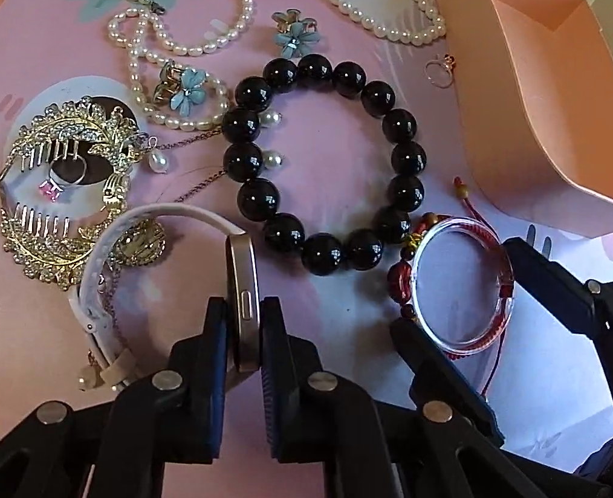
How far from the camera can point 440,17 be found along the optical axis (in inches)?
7.01

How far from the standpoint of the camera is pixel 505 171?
5.69 inches

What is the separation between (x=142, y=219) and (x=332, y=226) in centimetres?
7.1

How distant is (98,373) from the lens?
114 mm

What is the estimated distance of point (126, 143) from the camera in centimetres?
11.9

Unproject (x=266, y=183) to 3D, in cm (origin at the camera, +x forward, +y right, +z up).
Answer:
(13.0, -1.4, 2.3)

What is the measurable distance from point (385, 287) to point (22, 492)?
13.3 cm

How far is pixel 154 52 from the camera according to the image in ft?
0.461

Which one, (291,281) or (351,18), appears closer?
(291,281)

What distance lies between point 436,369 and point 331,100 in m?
0.117

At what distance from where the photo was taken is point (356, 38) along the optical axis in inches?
6.54

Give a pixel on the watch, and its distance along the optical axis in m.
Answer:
(242, 290), 0.105 m

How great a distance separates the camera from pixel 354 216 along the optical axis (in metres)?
0.147

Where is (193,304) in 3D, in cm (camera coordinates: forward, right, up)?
(12.7, -3.9, -2.0)

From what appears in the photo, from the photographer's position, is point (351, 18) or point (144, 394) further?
point (351, 18)

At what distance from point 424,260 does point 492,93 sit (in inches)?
3.18

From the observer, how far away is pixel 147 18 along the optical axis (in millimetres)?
141
